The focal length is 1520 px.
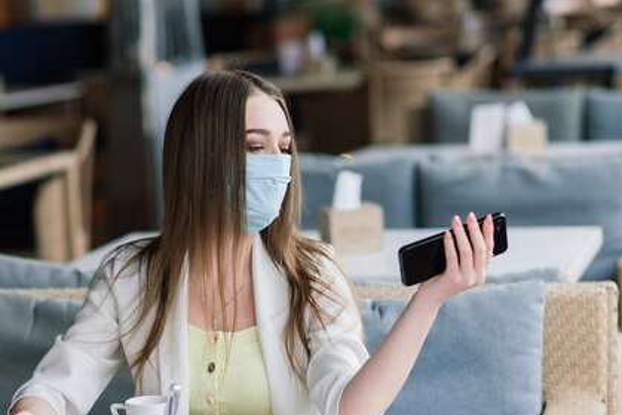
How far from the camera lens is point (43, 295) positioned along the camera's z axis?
2828 mm

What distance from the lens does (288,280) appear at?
2.22m

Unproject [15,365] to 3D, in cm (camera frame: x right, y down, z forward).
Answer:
(-54, 29, 277)

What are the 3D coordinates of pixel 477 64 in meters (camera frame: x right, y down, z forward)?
(1.05, -0.91, 9.74)

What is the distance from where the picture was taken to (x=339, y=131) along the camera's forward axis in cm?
999

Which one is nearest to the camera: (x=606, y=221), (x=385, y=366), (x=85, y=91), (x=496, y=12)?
(x=385, y=366)

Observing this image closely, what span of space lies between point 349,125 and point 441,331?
24.4 feet

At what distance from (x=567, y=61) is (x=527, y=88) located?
1.10 m

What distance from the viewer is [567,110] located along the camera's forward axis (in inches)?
239

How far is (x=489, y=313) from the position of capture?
2628mm

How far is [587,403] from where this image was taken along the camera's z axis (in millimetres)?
2626

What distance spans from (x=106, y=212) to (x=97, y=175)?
5.30 feet

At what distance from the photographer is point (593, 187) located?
4.26 meters

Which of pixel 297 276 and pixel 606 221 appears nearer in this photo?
pixel 297 276

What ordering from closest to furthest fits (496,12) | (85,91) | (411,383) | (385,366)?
(385,366), (411,383), (85,91), (496,12)

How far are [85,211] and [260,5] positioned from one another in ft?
32.5

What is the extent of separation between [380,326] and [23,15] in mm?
11395

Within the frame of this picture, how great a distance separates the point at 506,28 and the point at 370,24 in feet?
4.40

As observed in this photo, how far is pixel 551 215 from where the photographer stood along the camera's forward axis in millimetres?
4292

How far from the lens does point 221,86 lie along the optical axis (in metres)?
2.17

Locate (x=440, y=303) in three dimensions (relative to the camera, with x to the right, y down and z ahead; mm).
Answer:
(166, 124, 1971)

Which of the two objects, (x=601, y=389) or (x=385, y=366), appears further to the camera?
(x=601, y=389)
